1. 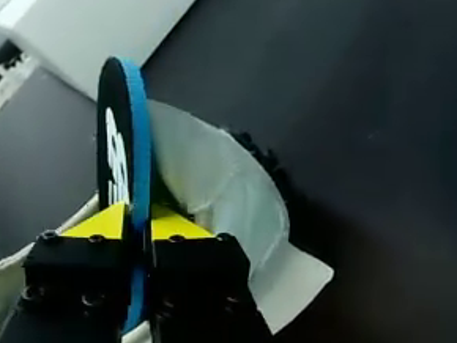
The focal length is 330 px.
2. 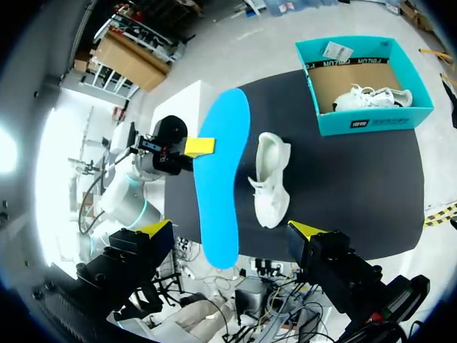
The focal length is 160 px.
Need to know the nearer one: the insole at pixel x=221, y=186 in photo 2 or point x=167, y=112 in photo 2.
insole at pixel x=221, y=186 in photo 2
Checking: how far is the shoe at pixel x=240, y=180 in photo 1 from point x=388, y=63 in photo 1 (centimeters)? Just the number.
15.0
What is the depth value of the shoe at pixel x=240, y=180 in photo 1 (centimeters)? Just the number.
11.8
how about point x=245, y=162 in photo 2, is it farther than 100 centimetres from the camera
Nope
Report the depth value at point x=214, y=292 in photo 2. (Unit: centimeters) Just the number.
149.2
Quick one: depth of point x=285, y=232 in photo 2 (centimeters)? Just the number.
47.3
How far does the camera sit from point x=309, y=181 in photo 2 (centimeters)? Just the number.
45.1
